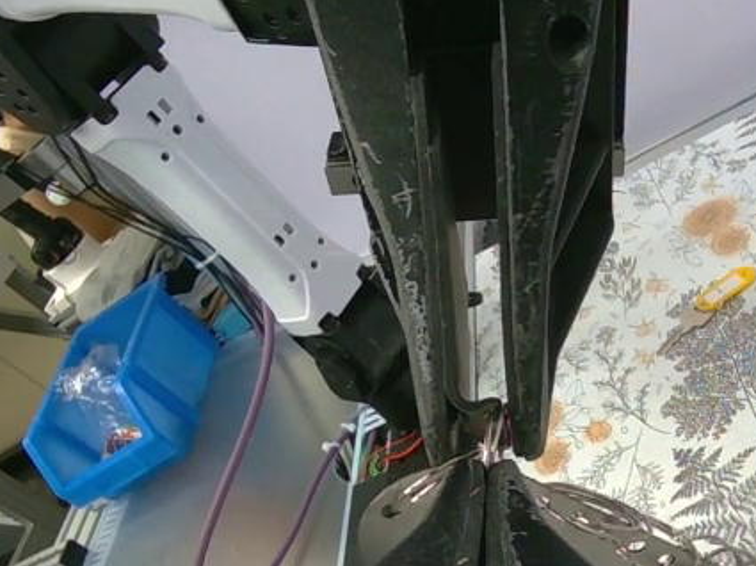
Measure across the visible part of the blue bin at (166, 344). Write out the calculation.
True size ≈ 24.0 cm
Opposite edges: (33, 458), (213, 336)
Size in the image = √((213 - 33)² + (458 - 336)²) = 217 px
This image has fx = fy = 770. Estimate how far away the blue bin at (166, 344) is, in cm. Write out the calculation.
Depth = focal length × true size / size in the image = 770 × 24.0 / 217 = 85.2 cm
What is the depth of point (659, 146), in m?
0.742
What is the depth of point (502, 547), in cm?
9.6
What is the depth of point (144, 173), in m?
0.464
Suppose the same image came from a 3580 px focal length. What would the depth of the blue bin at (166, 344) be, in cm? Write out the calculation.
Depth = focal length × true size / size in the image = 3580 × 24.0 / 217 = 395.9 cm
